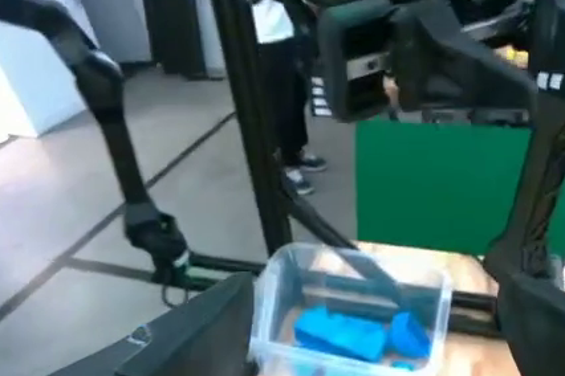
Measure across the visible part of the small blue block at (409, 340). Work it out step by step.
Real span ≈ 6.1 cm
Opposite edges: (409, 313), (409, 356)
Span in pixels = 356 - 313 = 43 px
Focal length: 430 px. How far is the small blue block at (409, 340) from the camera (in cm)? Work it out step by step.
Depth = focal length · real span / span in pixels = 430 · 6.1 / 43 = 61.0 cm
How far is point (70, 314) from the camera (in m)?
1.955
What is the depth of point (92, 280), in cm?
213.0
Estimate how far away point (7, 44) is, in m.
3.236
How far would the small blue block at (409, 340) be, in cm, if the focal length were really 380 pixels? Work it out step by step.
Depth = focal length · real span / span in pixels = 380 · 6.1 / 43 = 53.9 cm
